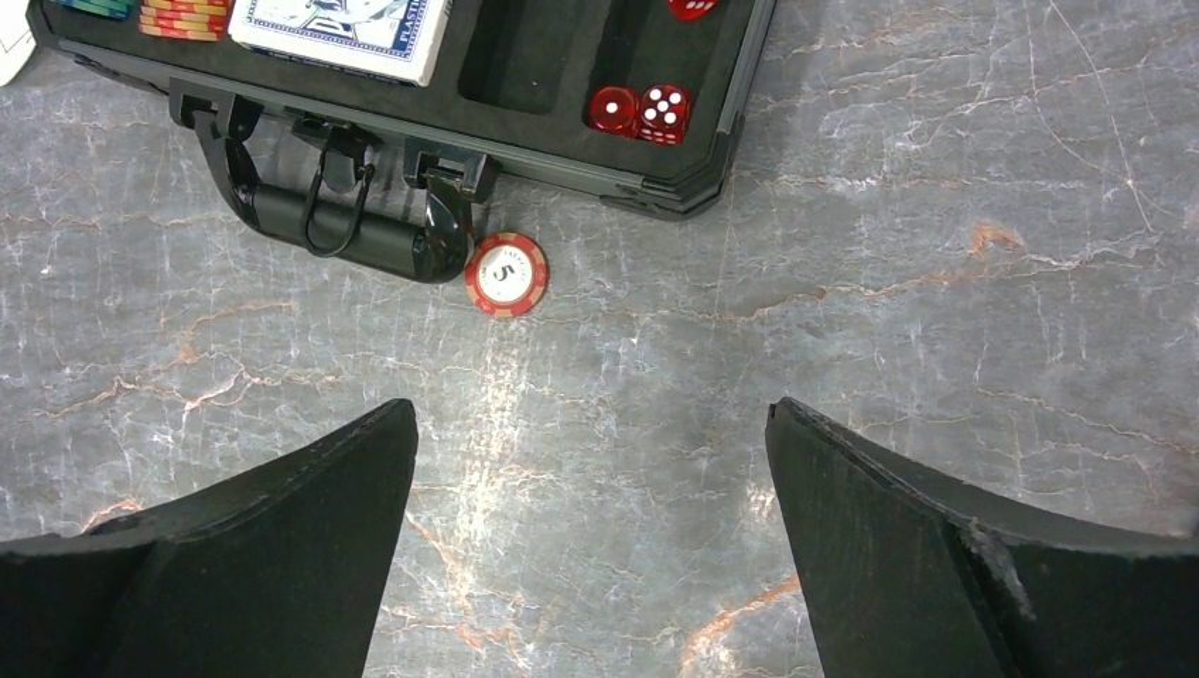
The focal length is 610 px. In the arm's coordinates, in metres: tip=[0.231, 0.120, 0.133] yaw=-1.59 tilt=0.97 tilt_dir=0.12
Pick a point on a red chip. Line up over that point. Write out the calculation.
Red chip: at (505, 269)
Where the gripper would land: (648, 397)
Offset right in the image: about -0.066 m
Offset up in the image: about 0.059 m
Image right, in the arm's axes = (cos(yaw), sin(yaw)) = (cos(-1.59), sin(-1.59)) = (-0.019, -1.000)
Image up, in the arm's axes = (-sin(yaw), cos(yaw)) = (1.000, -0.019)
Move = offset right * image right + offset up * image up = -0.066 * (-0.019, -1.000) + 0.059 * (1.000, -0.019) = (0.060, 0.065) m
Goal = tip + move = (0.231, 0.120) + (0.060, 0.065) = (0.291, 0.185) m
Distance to move = sqrt(0.060^2 + 0.065^2) = 0.088 m
Already lined up (within 0.02 m)? 0.088 >= 0.02, so no
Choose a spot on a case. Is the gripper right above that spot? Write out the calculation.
Case: at (477, 126)
Where the gripper would land: (648, 397)
Offset right in the image: about -0.060 m
Offset up in the image: about 0.105 m
Image right, in the arm's axes = (cos(yaw), sin(yaw)) = (cos(-1.59), sin(-1.59)) = (-0.019, -1.000)
Image up, in the arm's axes = (-sin(yaw), cos(yaw)) = (1.000, -0.019)
Move = offset right * image right + offset up * image up = -0.060 * (-0.019, -1.000) + 0.105 * (1.000, -0.019) = (0.106, 0.058) m
Goal = tip + move = (0.231, 0.120) + (0.106, 0.058) = (0.337, 0.178) m
Distance to move = sqrt(0.106^2 + 0.058^2) = 0.121 m
Lined up (within 0.02 m)? 0.121 >= 0.02, so no
